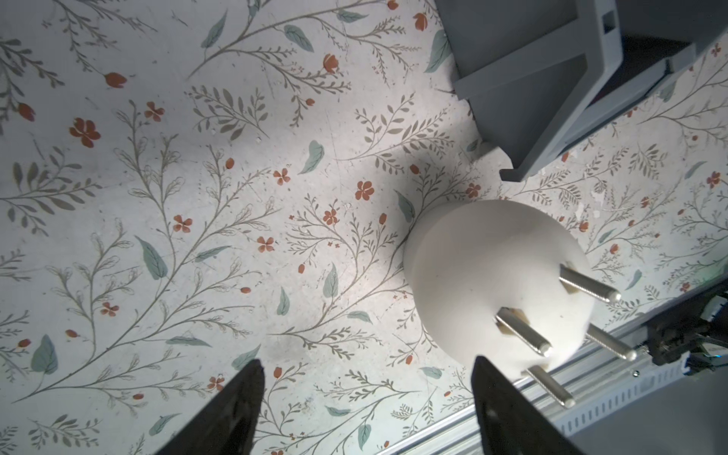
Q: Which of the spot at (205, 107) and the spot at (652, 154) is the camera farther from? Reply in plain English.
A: Given the spot at (205, 107) and the spot at (652, 154), the farther one from the lens is the spot at (652, 154).
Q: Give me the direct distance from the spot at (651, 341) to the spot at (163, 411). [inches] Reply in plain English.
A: Going straight from the spot at (651, 341) to the spot at (163, 411) covers 22.7 inches.
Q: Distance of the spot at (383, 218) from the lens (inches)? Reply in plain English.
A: From the lens, the spot at (383, 218) is about 9.1 inches away.
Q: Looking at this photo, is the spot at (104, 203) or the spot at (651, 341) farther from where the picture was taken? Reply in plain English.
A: Between the spot at (104, 203) and the spot at (651, 341), the object deeper in the scene is the spot at (651, 341).
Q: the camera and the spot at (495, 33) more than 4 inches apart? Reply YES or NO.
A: YES.
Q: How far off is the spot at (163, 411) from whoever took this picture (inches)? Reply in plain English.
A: The depth of the spot at (163, 411) is 9.1 inches.
